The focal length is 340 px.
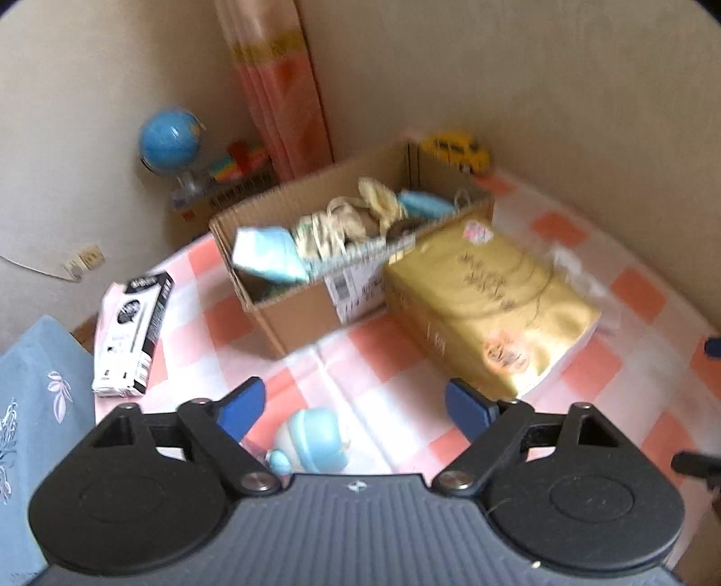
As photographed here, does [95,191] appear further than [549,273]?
Yes

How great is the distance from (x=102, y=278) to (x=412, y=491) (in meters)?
1.406

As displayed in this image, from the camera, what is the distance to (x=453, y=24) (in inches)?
12.38

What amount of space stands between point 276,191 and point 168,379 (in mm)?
209

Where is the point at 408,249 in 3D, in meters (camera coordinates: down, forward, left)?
(-0.040, 0.244, -0.038)

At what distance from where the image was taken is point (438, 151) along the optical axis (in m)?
0.414

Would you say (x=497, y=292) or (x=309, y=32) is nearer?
(x=497, y=292)

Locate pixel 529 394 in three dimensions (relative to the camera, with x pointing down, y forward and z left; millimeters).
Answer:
(53, 172, -100)

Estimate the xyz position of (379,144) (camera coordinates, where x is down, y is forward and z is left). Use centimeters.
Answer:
(-33.5, 65.4, -4.8)

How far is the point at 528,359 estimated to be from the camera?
17.1 cm

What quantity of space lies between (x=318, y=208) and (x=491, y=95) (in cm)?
27.3

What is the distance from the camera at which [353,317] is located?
0.273 m

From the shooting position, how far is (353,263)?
232 millimetres

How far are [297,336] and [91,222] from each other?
1.146 metres

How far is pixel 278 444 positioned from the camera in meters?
0.187

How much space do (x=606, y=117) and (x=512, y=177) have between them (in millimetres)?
167

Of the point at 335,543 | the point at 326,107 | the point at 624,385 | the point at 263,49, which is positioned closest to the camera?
the point at 335,543

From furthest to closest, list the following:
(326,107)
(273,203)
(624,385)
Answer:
1. (326,107)
2. (273,203)
3. (624,385)

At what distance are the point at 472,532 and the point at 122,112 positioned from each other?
1235mm

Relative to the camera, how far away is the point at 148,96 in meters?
0.774

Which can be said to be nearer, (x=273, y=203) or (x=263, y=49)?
(x=273, y=203)

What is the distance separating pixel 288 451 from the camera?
0.593ft

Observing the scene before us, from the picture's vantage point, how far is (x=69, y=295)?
3.177 ft
